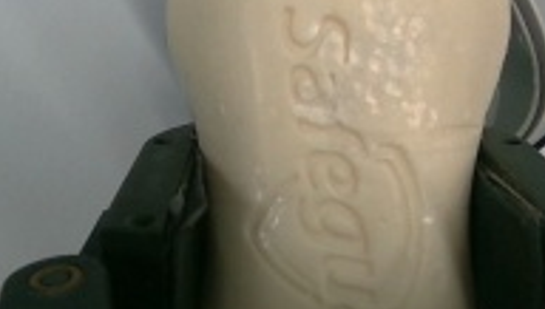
Input: Is pixel [262, 4] less than 0.04 m away from where the picture was taken? Reply YES or NO.
Output: NO
Input: Is pixel [478, 301] less than 0.16 m out from the lens? Reply YES or NO.
Output: YES
Input: Not the pixel distance, the real one: how far is pixel [49, 15] from pixel [478, 301]? A rough figure will do. Reply in plain English.
Output: Somewhere around 0.16 m.
Input: how far away is pixel [49, 15] from the camera in this shot
A rough figure will do. Reply in plain English.
Output: Maybe 0.19 m.
